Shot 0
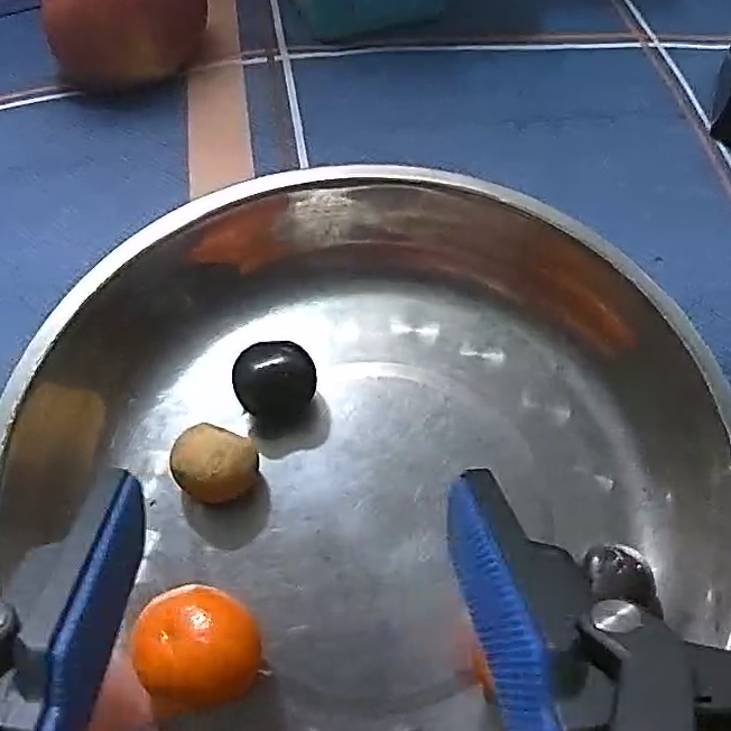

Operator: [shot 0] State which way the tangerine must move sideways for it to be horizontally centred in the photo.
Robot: right
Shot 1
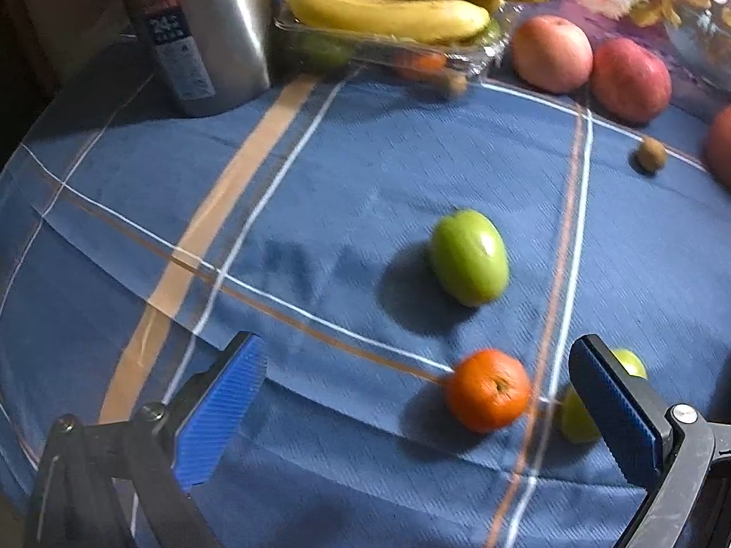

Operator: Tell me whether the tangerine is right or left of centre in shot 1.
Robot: right
